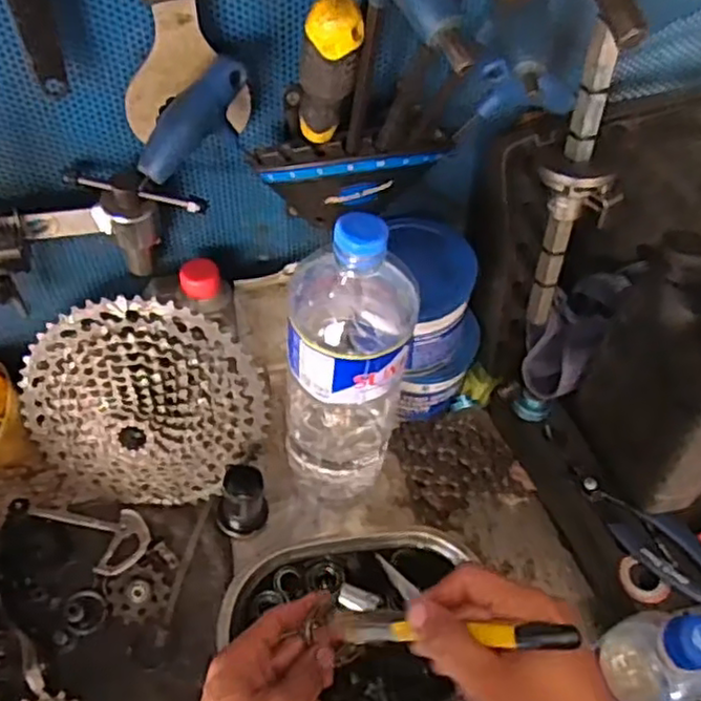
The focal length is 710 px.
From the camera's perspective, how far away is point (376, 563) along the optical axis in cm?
60.3

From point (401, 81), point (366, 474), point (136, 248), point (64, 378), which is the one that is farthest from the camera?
point (366, 474)

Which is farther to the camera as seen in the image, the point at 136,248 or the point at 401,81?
the point at 136,248

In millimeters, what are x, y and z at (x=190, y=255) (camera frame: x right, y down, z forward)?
(-128, -76, 567)

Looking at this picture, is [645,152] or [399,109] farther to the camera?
[645,152]

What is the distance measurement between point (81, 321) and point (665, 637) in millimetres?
463

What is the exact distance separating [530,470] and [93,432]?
0.387 meters

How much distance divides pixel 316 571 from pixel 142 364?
223mm

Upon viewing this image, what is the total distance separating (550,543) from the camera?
634mm

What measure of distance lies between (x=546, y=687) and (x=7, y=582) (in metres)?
0.424

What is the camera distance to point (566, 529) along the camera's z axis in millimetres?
624

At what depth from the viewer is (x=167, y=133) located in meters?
0.409

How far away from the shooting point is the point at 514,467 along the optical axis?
670 mm

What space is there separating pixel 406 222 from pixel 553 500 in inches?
11.01

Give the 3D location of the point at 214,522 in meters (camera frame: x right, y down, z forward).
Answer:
(-0.119, 0.150, 0.620)

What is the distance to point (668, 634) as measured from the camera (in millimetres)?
437

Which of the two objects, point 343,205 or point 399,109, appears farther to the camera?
point 343,205

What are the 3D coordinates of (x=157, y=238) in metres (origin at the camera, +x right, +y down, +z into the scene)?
(-0.141, -0.082, 0.521)

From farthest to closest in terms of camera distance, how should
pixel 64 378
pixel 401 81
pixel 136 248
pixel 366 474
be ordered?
1. pixel 366 474
2. pixel 64 378
3. pixel 136 248
4. pixel 401 81

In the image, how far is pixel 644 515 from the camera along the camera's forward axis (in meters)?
0.596

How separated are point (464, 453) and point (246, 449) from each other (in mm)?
209

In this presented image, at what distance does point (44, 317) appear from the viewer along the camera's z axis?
574 mm

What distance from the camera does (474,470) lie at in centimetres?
66.2
